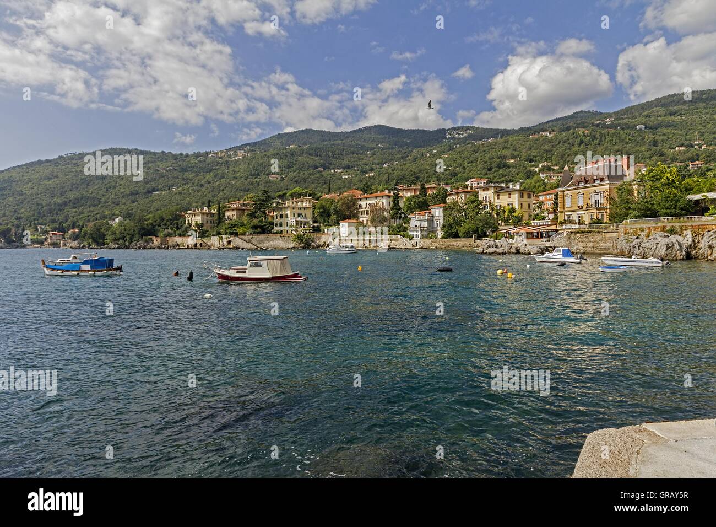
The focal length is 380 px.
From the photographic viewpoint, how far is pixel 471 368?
11.7 meters

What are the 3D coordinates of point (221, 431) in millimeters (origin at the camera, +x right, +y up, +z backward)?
(-2915, -3584, -8133)

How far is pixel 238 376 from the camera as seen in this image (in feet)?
37.3

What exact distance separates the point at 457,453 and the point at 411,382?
353cm

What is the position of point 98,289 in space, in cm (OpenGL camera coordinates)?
(-2206, -218, -3244)

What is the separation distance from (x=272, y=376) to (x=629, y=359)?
11.2 m

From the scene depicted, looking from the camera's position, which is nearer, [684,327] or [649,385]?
[649,385]

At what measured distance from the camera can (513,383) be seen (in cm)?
1031

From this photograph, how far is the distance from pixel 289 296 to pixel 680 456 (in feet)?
78.2

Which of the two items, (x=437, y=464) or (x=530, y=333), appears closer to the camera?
(x=437, y=464)

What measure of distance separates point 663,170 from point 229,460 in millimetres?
74652

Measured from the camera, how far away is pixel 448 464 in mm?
6848

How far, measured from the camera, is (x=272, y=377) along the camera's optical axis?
11219 mm

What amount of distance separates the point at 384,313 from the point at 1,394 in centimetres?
1490

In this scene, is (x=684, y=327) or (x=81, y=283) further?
(x=81, y=283)

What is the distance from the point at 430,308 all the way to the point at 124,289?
2596cm

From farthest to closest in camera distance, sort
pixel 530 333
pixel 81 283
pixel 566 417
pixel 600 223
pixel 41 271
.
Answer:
pixel 600 223
pixel 41 271
pixel 81 283
pixel 530 333
pixel 566 417

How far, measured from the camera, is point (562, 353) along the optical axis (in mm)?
12953

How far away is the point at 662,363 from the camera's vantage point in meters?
11.7

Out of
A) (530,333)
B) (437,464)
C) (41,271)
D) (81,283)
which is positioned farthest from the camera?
(41,271)

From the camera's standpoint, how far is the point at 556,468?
21.5 feet

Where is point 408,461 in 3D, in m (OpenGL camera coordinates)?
(0.92, -3.61, -6.96)

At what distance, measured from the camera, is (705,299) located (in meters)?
21.5
